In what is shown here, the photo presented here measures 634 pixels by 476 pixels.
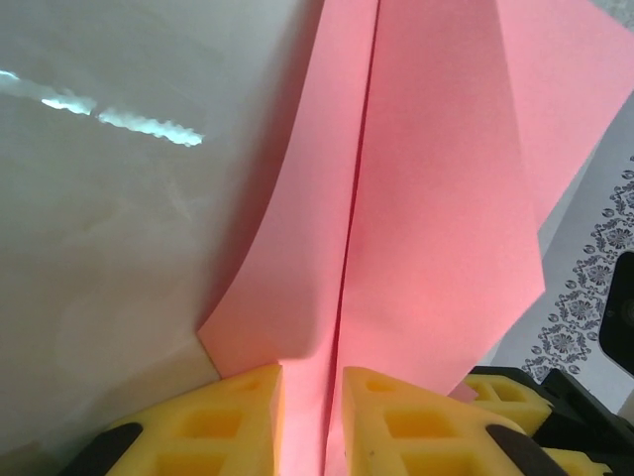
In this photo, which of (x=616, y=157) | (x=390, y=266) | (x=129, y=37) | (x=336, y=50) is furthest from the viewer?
(x=616, y=157)

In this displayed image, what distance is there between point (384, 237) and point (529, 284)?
3.9 cm

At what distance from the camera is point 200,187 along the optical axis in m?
0.059

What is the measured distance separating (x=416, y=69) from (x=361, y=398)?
0.207 ft

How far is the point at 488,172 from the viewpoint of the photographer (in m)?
0.082

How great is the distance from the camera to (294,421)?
100mm

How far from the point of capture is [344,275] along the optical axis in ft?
0.302

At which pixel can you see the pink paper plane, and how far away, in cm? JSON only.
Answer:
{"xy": [425, 199], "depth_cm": 8.4}

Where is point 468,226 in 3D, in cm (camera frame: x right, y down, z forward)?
(3.5, -0.3, 8.7)

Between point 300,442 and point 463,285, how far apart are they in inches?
2.44

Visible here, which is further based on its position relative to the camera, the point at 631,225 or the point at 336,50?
the point at 631,225

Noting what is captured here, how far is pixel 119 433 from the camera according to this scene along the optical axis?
0.060 m

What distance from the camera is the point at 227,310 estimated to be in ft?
0.243

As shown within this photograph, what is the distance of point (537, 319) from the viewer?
2.058ft

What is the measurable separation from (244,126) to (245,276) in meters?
0.027

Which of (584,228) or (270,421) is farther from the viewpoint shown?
(584,228)

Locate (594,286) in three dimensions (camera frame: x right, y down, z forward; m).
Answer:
(0.433, 0.068, 0.588)

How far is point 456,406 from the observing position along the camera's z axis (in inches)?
2.74
